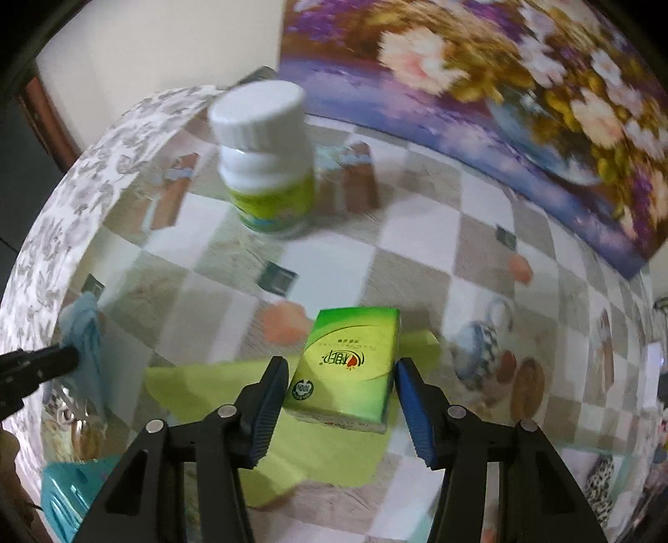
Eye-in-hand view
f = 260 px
(1) Find which of the surface at (513,173) and the white pill bottle at (267,167) lies farther from the camera.
Options: the white pill bottle at (267,167) | the surface at (513,173)
Solution: the surface at (513,173)
(2) Is the camera closer to the yellow-green cloth at (201,389) than to the checkered tablecloth at (418,234)?
Options: No | Yes
Solution: Yes
(3) What's the depth to the surface at (162,425)?
Options: 0.043 m | 0.062 m
Solution: 0.062 m
(4) What distance is there between the green tissue pack at (351,364) and the white pill bottle at (267,167)?
Options: 0.200 m | 0.106 m | 0.378 m | 0.056 m
Solution: 0.106 m
